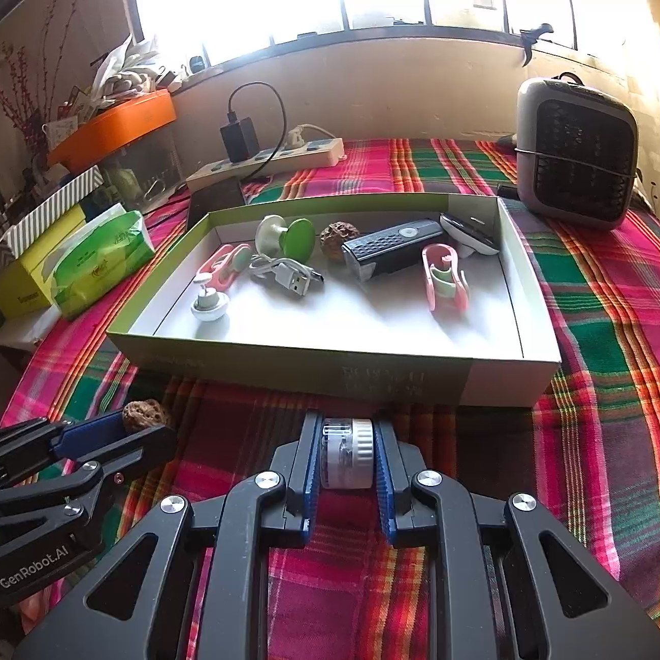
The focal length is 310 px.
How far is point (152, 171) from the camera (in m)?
0.455
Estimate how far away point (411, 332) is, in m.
0.164
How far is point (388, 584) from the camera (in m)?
0.089
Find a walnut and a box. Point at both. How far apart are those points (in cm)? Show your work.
Walnut: pixel (335, 234), depth ≈ 20.0 cm
Box: pixel (372, 340), depth ≈ 16.6 cm
Offset in the image plane ≈ 7.3 cm
Depth offset = 20.0 − 16.6 = 3.4 cm
Total distance = √(offset in the image plane² + depth offset²) = √(7.3² + 3.4²) = 8.1 cm
